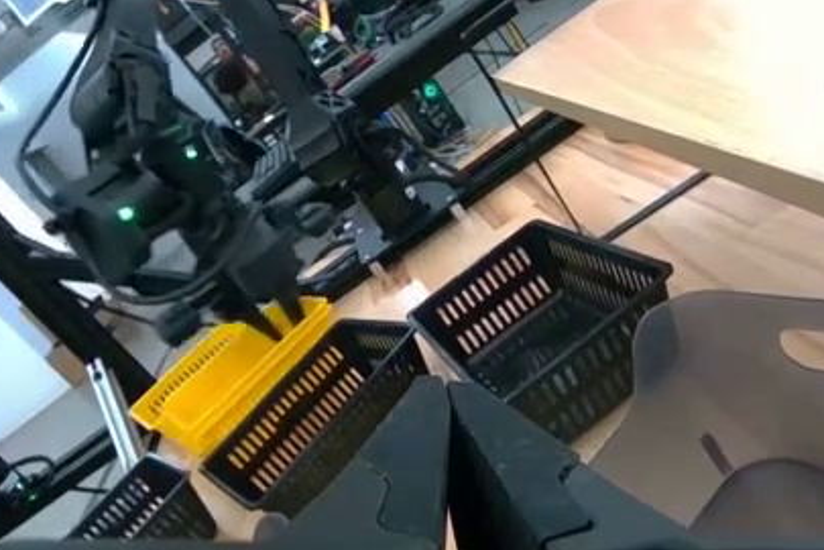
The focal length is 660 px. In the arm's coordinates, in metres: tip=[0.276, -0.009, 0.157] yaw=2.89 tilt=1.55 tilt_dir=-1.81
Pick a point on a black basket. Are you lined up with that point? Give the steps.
Black basket: pixel (267, 455)
Going straight down, the gripper lands at: (526, 499)
Gap right in the picture ≈ -0.212 m
Gap up in the picture ≈ 0.307 m
Picture right, in the arm's axes = (cos(yaw), sin(yaw)) = (cos(2.89), sin(2.89)) = (-0.969, 0.249)
Picture up, in the arm's axes = (-sin(yaw), cos(yaw)) = (-0.249, -0.969)
Move = gap right × picture right + gap up × picture up = -0.212 × (-0.969, 0.249) + 0.307 × (-0.249, -0.969) = (0.129, -0.350) m
Target = tip + move = (0.276, -0.009) + (0.129, -0.350) = (0.405, -0.359) m
Distance to move = √(0.129² + (-0.350)²) = 0.373 m
Lined up (within 0.02 m)? 0.373 ≥ 0.02, so no
